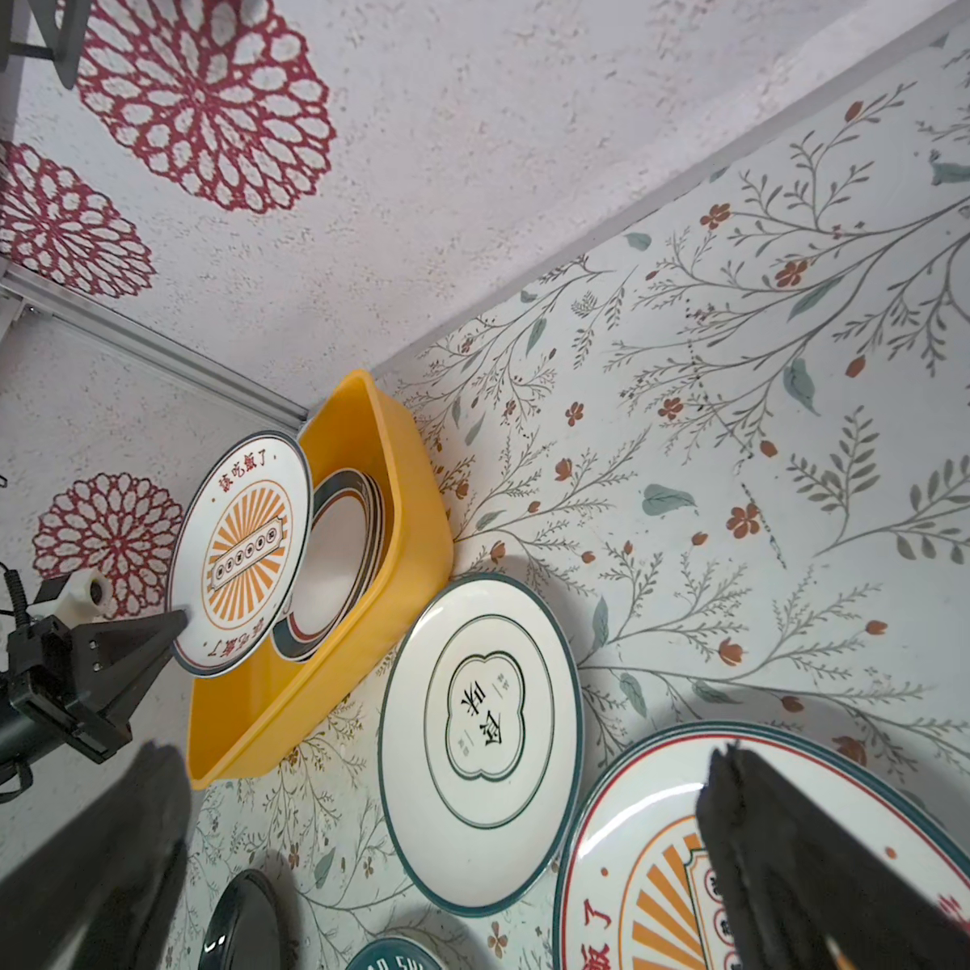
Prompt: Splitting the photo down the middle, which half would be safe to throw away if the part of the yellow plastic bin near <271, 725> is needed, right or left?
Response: right

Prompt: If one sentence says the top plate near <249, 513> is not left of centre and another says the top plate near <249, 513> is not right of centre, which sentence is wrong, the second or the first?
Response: the first

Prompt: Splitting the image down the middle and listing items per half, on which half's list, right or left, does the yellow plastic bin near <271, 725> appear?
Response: left

